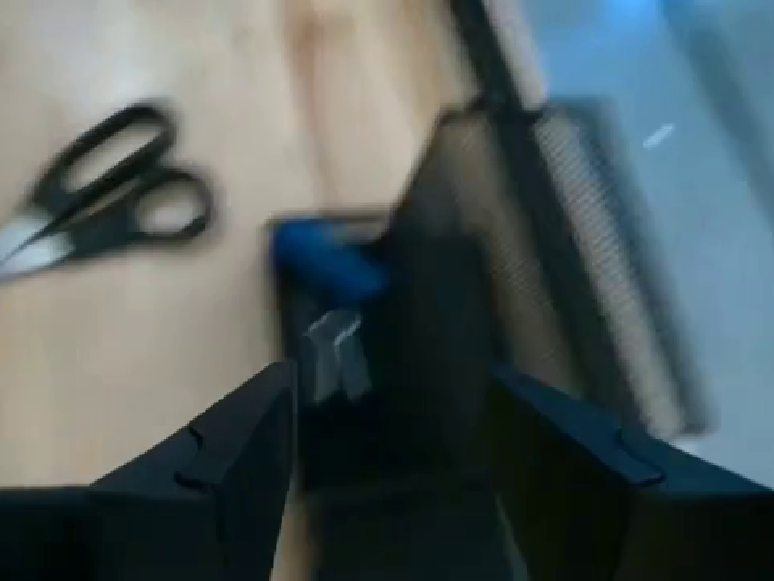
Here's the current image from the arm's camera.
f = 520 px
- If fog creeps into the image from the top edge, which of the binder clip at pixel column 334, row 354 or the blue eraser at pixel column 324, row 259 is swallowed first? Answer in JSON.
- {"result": "the blue eraser"}
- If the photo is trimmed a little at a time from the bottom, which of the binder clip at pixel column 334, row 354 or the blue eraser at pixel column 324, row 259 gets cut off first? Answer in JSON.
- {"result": "the binder clip"}
